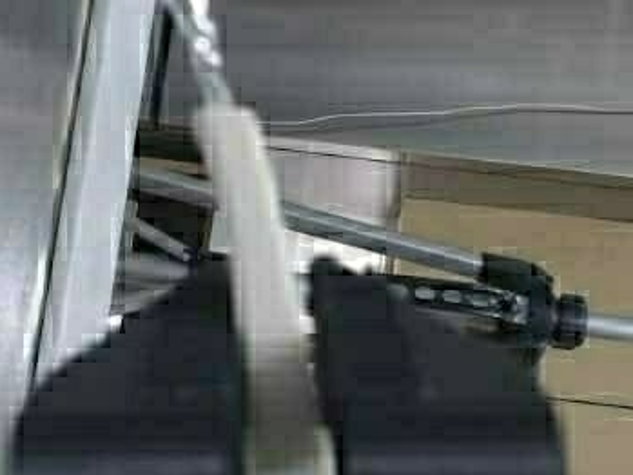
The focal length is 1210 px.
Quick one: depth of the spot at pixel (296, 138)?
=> Looks like 6 feet.
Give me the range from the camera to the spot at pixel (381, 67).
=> I'd say 6 feet.
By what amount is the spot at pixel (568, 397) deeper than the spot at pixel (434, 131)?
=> Around 1 foot, I think.
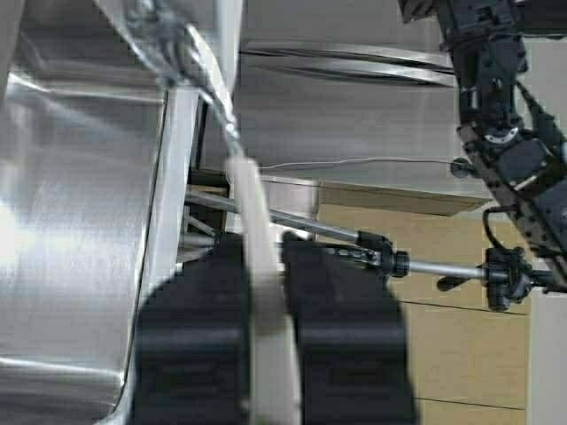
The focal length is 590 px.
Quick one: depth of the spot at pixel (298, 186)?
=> Looks like 6 feet.
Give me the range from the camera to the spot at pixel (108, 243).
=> I'd say 2 feet.
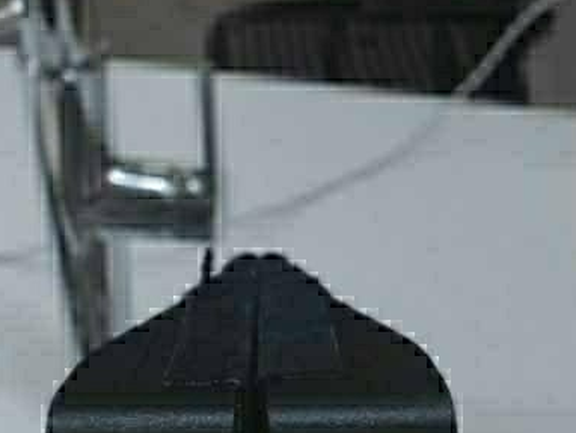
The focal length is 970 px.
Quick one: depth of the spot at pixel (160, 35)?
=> Looks like 8 feet.
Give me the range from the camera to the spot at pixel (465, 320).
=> I'd say 2 feet.
